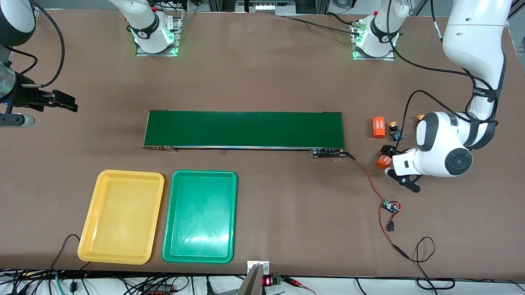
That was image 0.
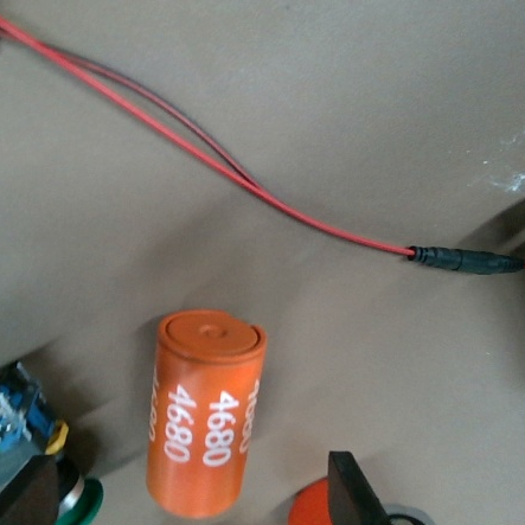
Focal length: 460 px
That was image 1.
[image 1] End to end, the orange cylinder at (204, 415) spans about 8.8 cm.
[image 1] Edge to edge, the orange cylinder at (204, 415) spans 4.1 cm.
